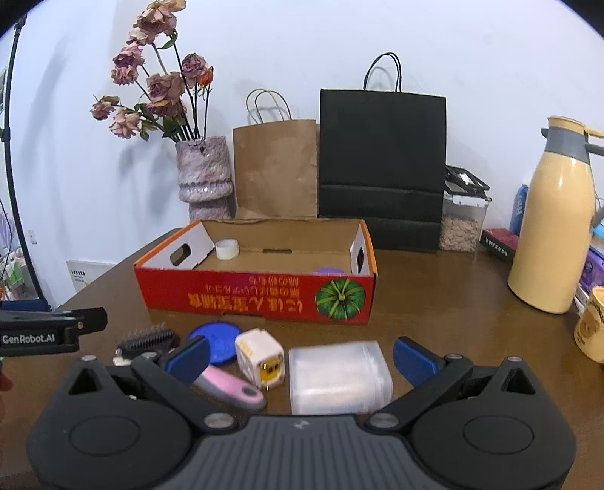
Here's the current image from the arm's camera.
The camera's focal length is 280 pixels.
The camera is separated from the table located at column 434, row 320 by 0.34 m.
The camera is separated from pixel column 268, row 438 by 0.05 m.
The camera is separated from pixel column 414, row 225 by 0.53 m.
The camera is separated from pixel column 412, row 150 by 0.47 m.
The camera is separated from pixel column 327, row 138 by 0.50 m.
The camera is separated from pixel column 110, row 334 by 0.32 m.
